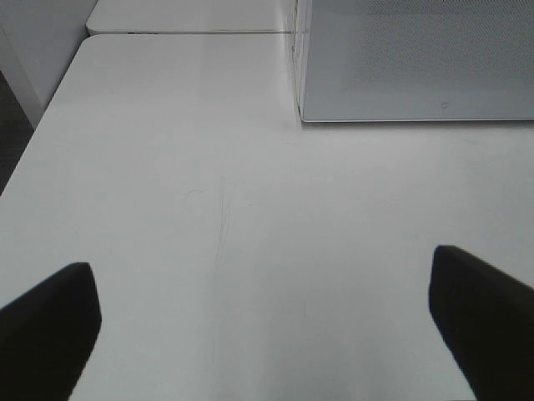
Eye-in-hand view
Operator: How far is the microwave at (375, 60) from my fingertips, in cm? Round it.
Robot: roughly 40 cm
